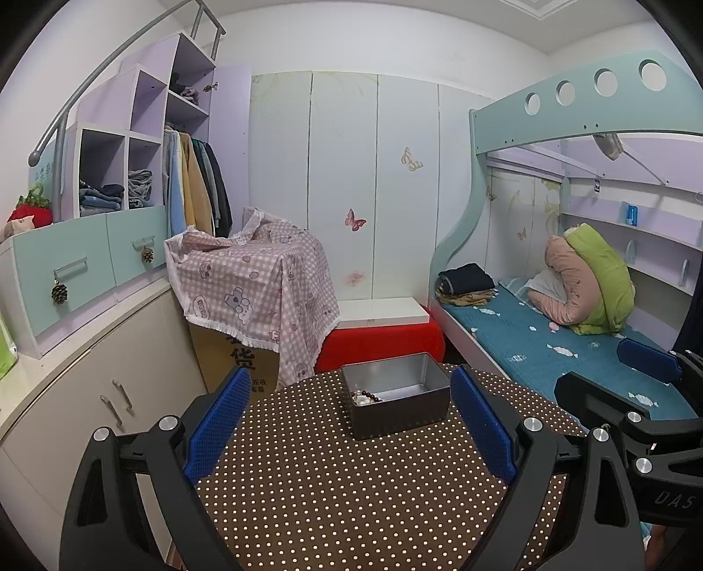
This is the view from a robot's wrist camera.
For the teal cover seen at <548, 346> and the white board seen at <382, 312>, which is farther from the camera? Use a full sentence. Of the teal cover seen at <548, 346> and the white board seen at <382, 312>, the one with the larger depth is the white board.
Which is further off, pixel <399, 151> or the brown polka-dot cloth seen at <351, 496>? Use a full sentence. Between the brown polka-dot cloth seen at <351, 496> and pixel <399, 151>, the one that lies farther from the camera is pixel <399, 151>.
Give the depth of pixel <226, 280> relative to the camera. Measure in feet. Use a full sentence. From where the picture was taken, pixel <226, 280> is about 2.8 ft away.
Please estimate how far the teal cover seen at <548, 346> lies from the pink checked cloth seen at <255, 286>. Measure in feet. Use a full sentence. From the teal cover seen at <548, 346> to the pink checked cloth seen at <255, 286> it is 4.2 ft.
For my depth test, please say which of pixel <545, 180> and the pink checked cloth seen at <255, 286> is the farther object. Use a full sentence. Between pixel <545, 180> and the pink checked cloth seen at <255, 286>, the object deeper in the scene is pixel <545, 180>.
